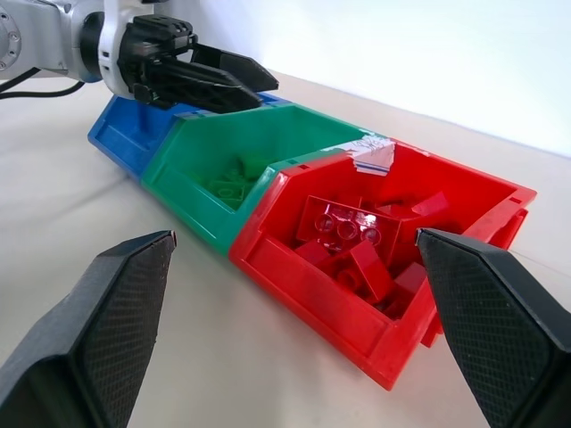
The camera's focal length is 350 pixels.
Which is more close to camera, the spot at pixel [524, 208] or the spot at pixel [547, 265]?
The spot at pixel [524, 208]

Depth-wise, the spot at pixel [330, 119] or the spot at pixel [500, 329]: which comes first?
The spot at pixel [500, 329]

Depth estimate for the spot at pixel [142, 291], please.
Roughly 7.8 centimetres

